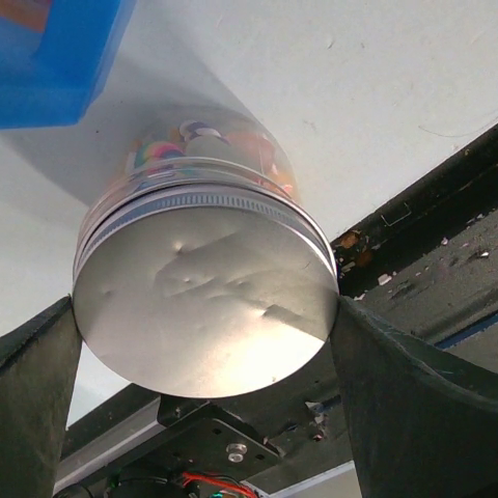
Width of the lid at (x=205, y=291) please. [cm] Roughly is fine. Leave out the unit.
8
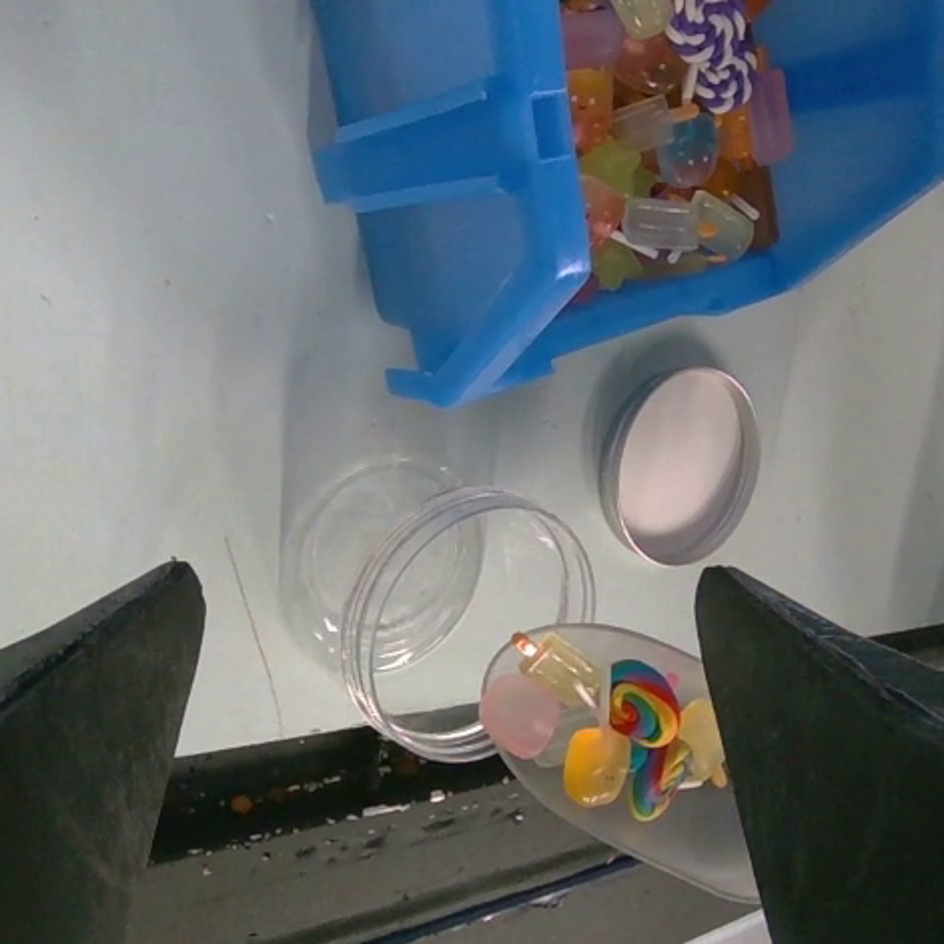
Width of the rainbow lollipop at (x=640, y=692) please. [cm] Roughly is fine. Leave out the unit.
2
